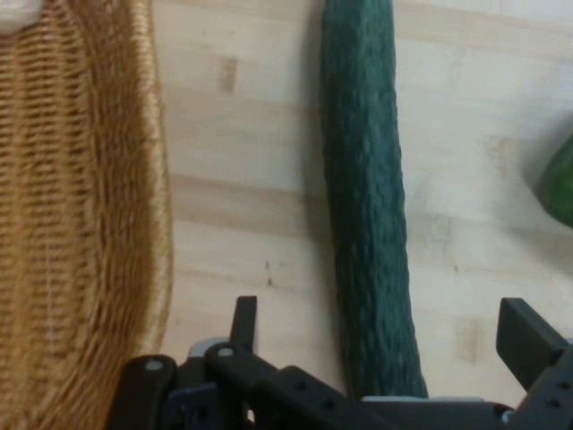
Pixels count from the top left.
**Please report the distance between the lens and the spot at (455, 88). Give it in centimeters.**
29.5cm

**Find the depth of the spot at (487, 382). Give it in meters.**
0.267m

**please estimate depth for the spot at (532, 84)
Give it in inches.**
11.7in

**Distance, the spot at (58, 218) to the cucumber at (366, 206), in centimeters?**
14.9cm

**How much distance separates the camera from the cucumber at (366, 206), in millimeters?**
254mm

